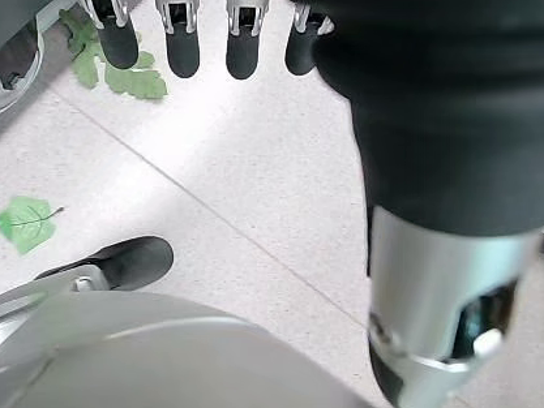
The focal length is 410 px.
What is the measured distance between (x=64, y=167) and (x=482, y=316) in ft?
1.906

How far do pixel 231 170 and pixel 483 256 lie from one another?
0.583 m

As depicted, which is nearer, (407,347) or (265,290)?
(407,347)

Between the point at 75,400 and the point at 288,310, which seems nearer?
the point at 75,400

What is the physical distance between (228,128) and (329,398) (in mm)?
561

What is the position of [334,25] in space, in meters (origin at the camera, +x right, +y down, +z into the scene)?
(0.009, -0.028, 0.064)

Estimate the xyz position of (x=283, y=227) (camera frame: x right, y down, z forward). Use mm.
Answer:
(18, 38, 658)

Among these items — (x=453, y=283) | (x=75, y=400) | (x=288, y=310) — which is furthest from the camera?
(x=288, y=310)

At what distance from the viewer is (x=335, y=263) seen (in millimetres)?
684

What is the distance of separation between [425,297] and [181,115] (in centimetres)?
59.1

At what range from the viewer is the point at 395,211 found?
0.224 feet

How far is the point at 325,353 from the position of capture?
0.657m

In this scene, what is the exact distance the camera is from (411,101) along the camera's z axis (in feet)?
0.184

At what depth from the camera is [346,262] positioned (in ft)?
2.268

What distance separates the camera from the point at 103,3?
0.140 meters

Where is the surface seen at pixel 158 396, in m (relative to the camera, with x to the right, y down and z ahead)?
(-0.029, 0.049, 0.102)

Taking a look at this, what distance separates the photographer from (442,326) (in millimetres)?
74

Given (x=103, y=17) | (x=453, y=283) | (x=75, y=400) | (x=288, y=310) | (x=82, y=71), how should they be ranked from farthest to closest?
1. (x=288, y=310)
2. (x=82, y=71)
3. (x=103, y=17)
4. (x=75, y=400)
5. (x=453, y=283)

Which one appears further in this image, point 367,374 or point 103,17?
point 367,374

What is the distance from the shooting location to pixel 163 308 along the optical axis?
0.166 m

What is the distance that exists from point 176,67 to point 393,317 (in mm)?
150

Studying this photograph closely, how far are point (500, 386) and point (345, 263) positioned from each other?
0.370m

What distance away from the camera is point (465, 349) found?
0.076m
